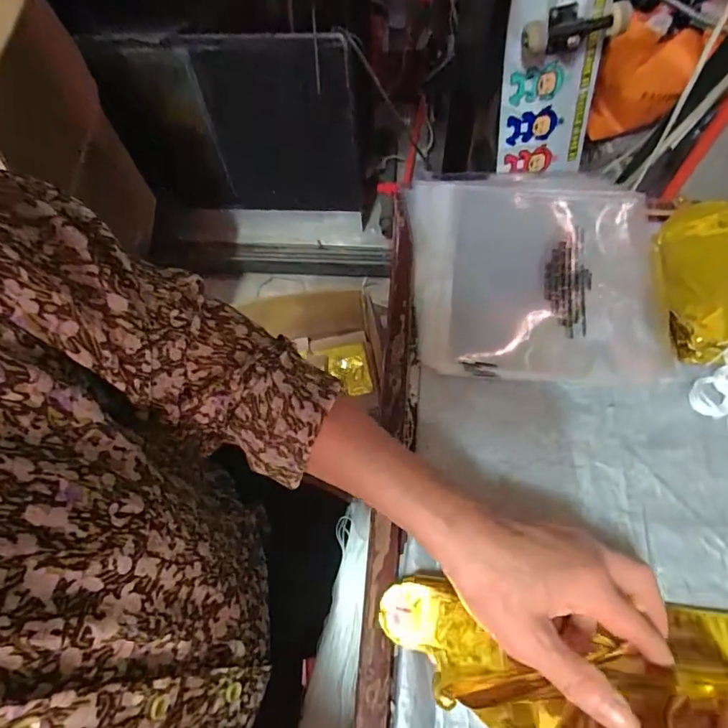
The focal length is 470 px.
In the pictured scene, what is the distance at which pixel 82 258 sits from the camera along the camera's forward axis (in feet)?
0.801

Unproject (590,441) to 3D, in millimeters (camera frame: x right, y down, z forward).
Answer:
(187, 64, 391)

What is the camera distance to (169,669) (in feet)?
0.829

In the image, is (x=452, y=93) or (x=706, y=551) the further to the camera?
(x=452, y=93)

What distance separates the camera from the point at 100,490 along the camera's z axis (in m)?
0.225

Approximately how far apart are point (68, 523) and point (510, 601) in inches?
8.81

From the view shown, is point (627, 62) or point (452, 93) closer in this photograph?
point (627, 62)

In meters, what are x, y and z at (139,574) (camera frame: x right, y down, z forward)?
(-0.109, 0.102, 0.230)

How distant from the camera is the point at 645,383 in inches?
16.03

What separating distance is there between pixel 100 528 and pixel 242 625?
0.152 metres

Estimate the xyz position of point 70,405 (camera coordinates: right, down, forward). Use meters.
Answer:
(-0.139, 0.020, 0.224)

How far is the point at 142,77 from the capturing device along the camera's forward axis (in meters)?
0.921

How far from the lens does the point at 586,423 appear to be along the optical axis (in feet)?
1.303

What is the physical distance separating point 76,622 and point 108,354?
0.396ft

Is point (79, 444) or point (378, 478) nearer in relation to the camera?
point (79, 444)

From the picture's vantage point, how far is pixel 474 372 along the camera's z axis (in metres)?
0.413

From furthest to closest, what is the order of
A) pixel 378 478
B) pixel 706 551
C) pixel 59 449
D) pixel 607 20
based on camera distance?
pixel 607 20, pixel 706 551, pixel 378 478, pixel 59 449

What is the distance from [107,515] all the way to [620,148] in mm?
1456

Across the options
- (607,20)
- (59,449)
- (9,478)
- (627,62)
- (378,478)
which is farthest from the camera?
(627,62)

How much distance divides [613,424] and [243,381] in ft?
0.998

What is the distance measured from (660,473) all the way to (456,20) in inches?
49.37

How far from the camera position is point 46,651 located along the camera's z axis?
18.6cm

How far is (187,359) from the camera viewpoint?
0.974ft
